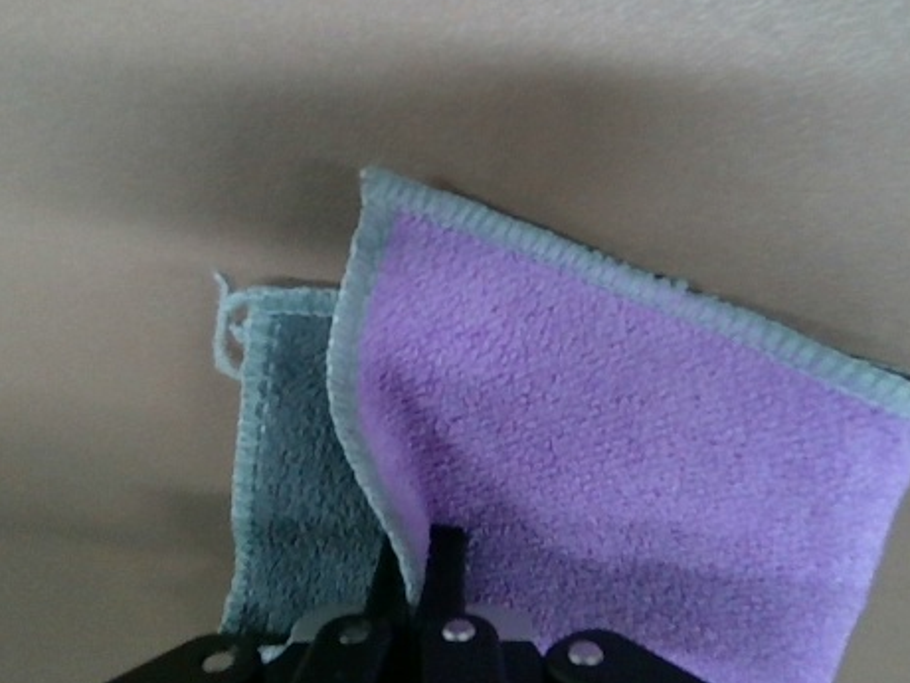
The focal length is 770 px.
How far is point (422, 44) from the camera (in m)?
0.129
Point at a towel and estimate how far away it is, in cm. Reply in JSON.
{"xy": [667, 472], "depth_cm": 14.0}
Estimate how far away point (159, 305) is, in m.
0.151
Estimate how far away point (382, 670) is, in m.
0.111
